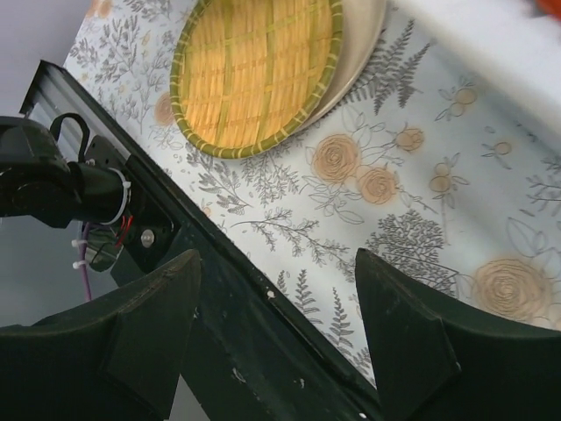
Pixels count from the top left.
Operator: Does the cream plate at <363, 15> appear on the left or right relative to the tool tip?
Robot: right
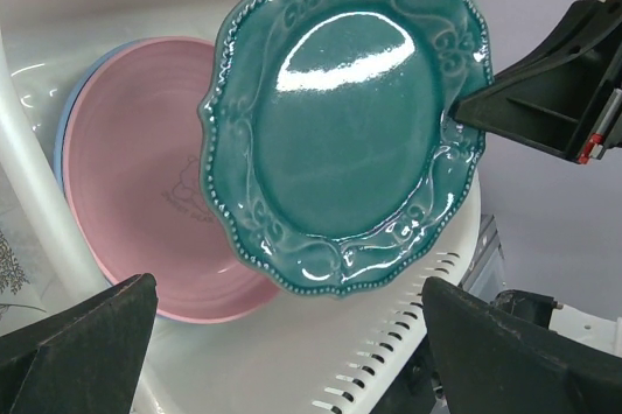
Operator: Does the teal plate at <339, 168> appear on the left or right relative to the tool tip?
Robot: right
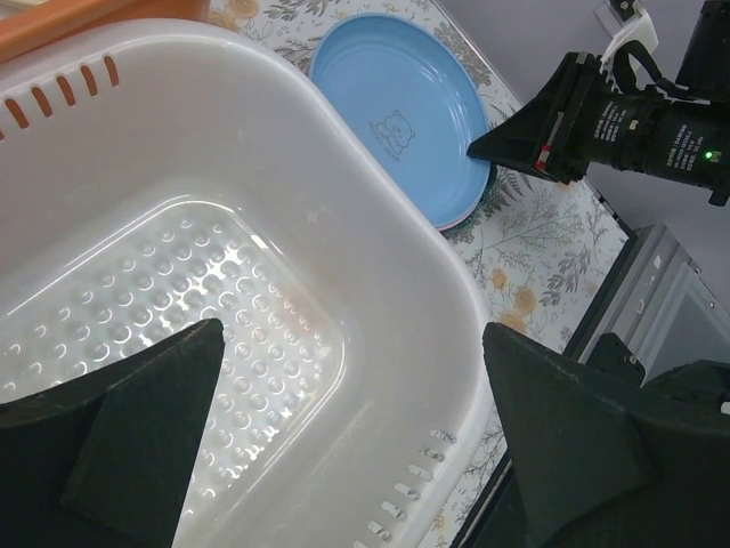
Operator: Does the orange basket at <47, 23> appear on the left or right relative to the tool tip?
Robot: left
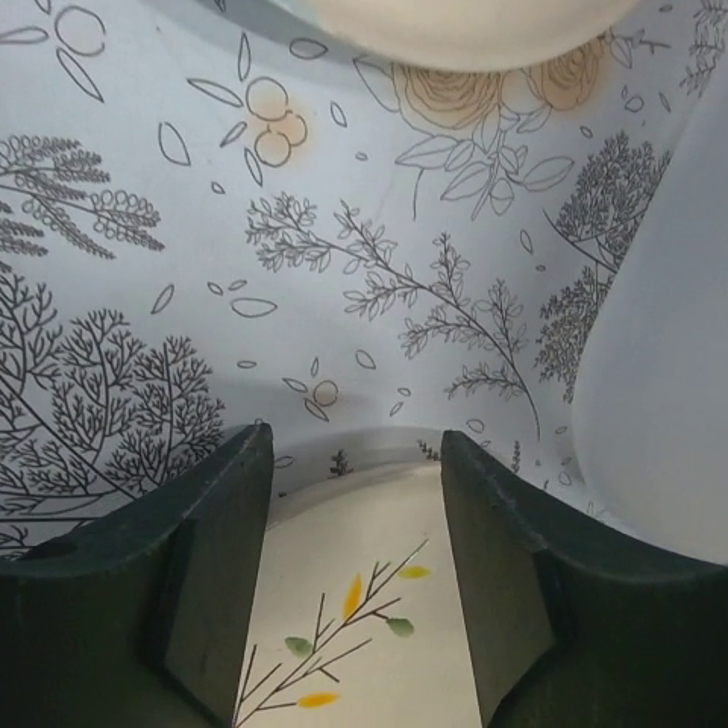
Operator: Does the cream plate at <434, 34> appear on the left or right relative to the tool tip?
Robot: right
